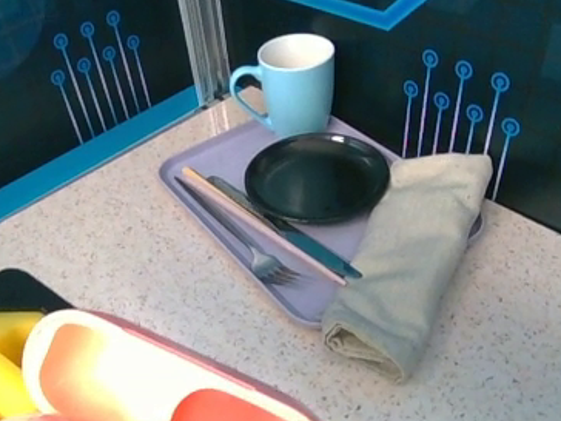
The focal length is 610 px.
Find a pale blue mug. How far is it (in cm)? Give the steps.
Location: (292, 82)
Opposite edges: (281, 36), (281, 138)
Size in the image = 138 - 36 = 102 px
Real size ≈ 11.4 cm
Depth = focal length · real size / size in the image = 610 · 11.4 / 102 = 68.2 cm
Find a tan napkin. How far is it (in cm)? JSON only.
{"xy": [412, 247], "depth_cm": 53.2}
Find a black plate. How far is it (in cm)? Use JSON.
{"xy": [316, 175], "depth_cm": 64.3}
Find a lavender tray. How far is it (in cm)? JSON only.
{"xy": [211, 154], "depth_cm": 71.1}
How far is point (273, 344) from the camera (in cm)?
50.9
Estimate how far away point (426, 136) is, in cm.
63.2
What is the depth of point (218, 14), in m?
0.80
